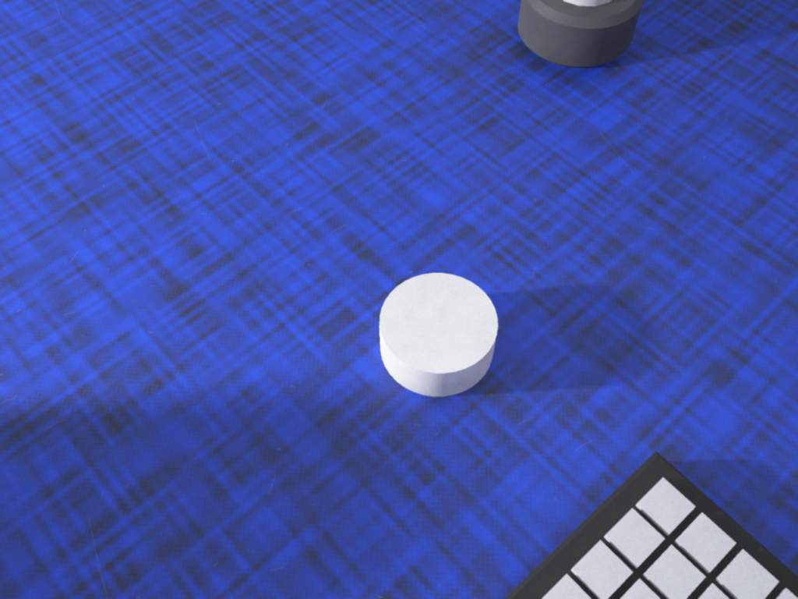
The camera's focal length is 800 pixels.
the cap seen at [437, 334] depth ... 0.351 metres
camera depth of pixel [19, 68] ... 0.482 metres
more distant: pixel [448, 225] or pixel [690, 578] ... pixel [448, 225]
